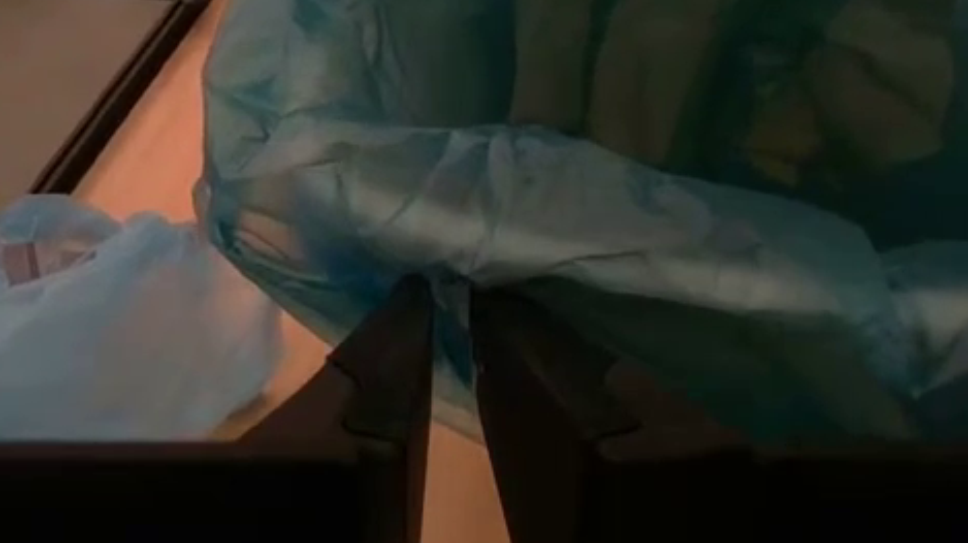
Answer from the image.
Report fingertip-to-bag near x=108, y=347 range. In mm, please. roughly 223 mm
